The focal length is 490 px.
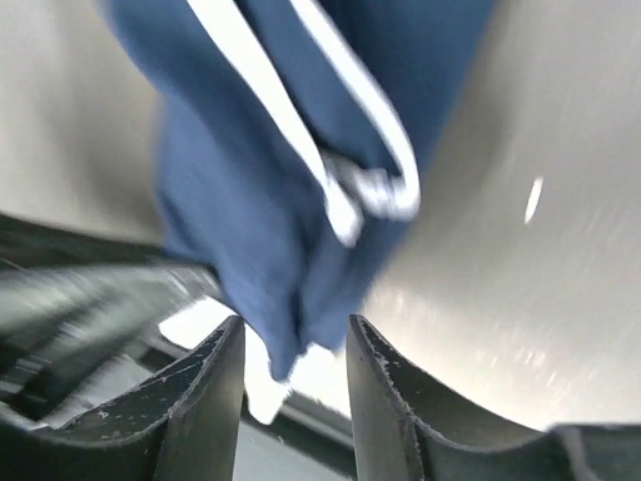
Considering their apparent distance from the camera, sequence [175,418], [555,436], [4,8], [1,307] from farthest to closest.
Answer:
[4,8] → [1,307] → [175,418] → [555,436]

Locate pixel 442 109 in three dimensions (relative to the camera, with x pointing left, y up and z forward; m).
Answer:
(-0.030, 0.033, 0.124)

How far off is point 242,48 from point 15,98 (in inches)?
5.21

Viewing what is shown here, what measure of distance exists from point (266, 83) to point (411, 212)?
0.05 m

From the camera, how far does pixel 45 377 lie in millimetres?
163

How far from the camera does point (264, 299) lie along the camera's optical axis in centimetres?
16.2

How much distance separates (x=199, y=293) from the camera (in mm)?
183

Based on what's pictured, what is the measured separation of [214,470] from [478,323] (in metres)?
0.10

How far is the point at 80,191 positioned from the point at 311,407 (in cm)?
14.1

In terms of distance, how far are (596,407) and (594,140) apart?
0.288ft

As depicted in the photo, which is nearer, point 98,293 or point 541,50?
point 541,50

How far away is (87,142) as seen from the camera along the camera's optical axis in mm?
193

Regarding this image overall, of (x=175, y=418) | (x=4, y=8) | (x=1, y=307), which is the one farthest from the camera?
(x=4, y=8)

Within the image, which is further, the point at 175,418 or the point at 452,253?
the point at 452,253

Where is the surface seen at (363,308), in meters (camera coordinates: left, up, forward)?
(-0.015, -0.025, 0.176)

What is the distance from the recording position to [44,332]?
158 mm

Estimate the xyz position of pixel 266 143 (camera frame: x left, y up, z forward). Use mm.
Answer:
(15, 26, 132)

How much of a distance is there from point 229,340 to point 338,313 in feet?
0.18

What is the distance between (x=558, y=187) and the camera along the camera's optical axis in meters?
0.13

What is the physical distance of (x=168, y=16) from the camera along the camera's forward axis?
11.7cm

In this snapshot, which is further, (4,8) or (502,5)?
(4,8)

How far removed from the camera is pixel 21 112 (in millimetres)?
199

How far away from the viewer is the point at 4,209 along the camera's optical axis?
0.781 feet
